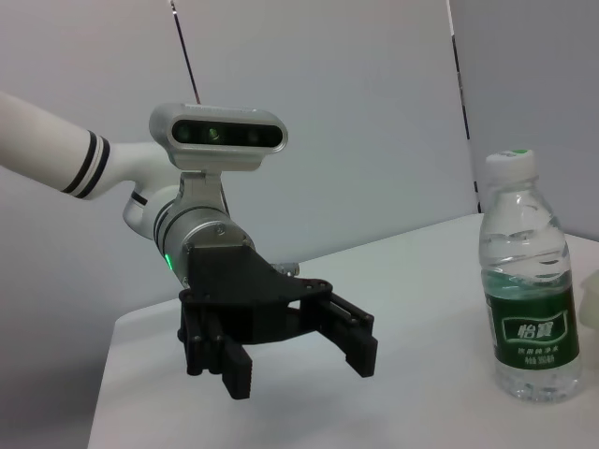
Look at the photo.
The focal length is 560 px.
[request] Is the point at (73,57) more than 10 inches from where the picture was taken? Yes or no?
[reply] yes
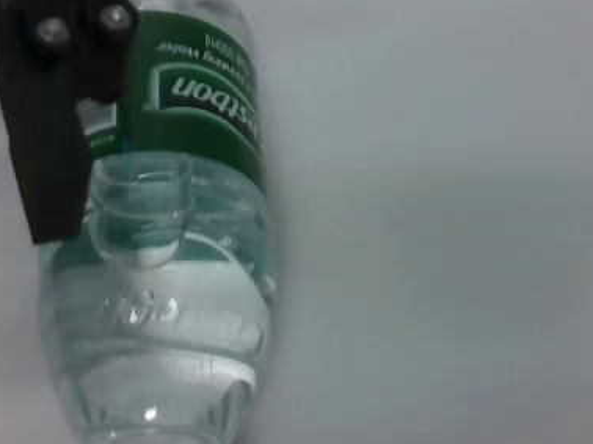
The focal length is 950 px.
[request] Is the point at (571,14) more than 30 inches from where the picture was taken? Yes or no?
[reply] no
